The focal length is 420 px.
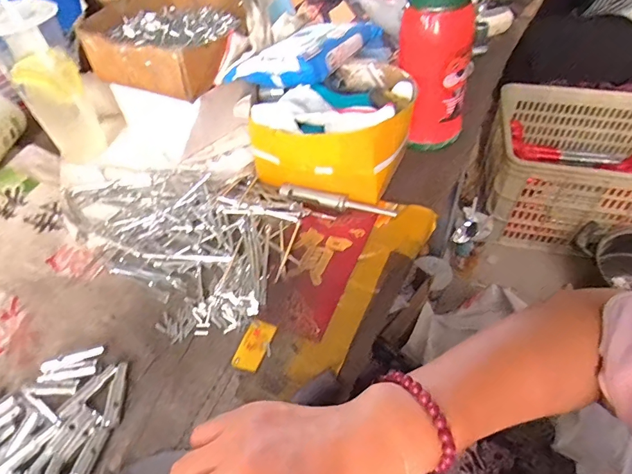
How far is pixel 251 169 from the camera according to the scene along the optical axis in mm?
504

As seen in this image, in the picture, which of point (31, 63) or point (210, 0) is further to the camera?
point (210, 0)

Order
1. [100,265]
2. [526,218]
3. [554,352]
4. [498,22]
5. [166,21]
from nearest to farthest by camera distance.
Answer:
[554,352]
[100,265]
[166,21]
[498,22]
[526,218]

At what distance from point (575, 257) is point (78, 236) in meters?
1.128

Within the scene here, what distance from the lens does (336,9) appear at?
0.604 m

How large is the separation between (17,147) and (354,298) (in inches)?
21.39

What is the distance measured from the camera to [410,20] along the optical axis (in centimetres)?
44.3

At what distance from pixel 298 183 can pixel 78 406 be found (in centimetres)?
29.8

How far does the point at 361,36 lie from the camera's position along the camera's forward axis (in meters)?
0.496

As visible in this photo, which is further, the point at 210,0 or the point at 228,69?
the point at 210,0

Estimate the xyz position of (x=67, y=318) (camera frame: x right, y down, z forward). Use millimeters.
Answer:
(-240, 79, 405)

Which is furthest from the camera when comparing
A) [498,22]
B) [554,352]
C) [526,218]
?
[526,218]

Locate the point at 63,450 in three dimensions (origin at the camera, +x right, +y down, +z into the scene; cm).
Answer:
(-18.9, 16.0, 31.4)

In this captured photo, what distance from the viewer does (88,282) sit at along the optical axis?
0.433 metres

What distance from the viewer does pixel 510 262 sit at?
110.1 centimetres

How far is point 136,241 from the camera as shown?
0.457 metres

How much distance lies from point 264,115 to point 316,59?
0.281ft

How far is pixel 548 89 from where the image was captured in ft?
3.789

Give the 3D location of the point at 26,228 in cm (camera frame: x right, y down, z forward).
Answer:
(-33.7, -1.0, 48.8)

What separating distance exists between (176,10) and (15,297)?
0.421m

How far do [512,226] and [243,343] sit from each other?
3.111ft

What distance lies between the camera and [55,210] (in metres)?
0.504

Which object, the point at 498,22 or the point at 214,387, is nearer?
the point at 214,387
